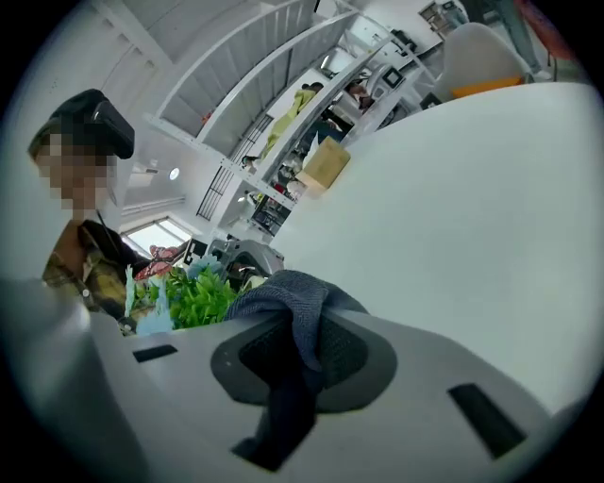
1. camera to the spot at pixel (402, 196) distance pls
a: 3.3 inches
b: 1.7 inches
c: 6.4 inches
c
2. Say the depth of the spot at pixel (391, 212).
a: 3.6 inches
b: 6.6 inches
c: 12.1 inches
b
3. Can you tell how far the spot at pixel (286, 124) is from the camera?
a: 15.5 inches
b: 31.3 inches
b
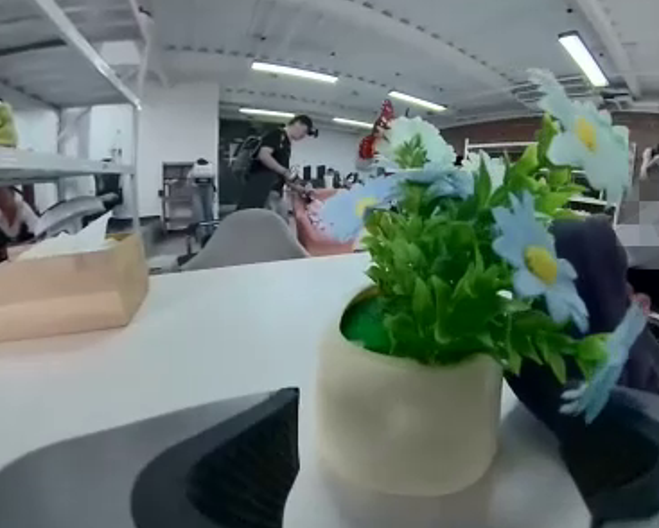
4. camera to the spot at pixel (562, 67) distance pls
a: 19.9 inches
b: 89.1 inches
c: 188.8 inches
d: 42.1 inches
b
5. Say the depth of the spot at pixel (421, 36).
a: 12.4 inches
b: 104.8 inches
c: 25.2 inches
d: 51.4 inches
b
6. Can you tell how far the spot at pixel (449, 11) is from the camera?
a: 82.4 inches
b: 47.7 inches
a
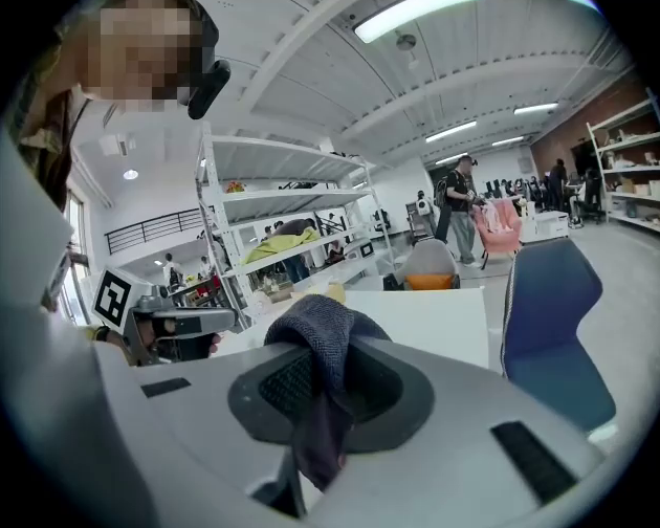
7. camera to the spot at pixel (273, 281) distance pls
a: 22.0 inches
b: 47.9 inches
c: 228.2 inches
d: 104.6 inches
b
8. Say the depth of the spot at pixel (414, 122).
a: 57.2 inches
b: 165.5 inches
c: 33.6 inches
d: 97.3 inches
d
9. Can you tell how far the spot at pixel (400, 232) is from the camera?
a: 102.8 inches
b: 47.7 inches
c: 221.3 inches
c
